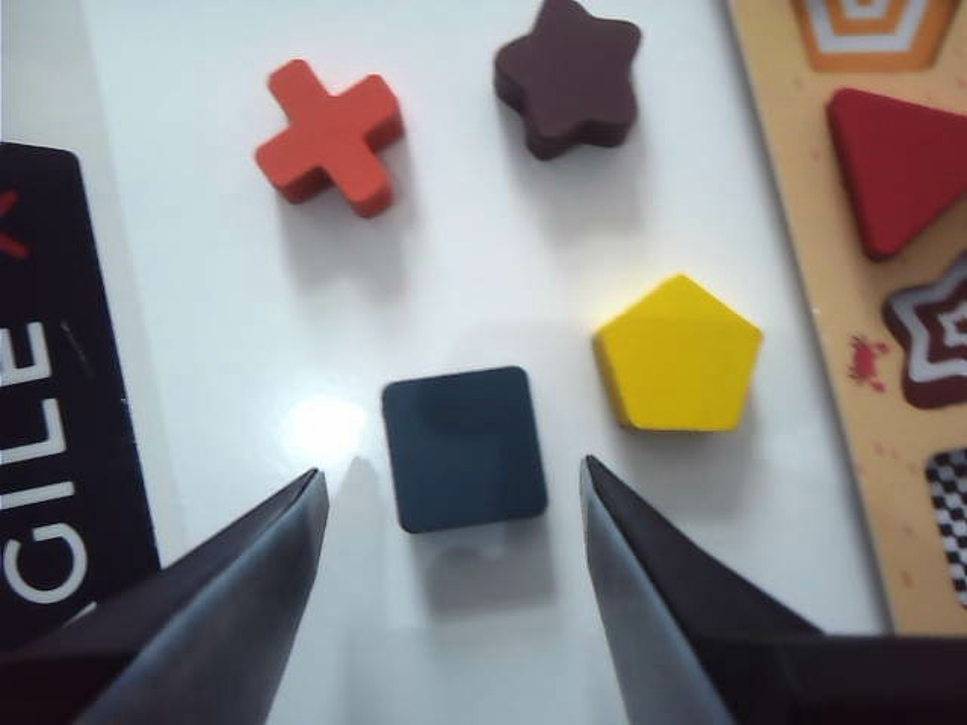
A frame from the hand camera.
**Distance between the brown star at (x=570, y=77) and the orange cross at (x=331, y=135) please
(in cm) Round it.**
5

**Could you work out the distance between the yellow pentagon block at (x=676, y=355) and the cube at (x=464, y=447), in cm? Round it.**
5

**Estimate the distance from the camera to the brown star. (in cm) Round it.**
15

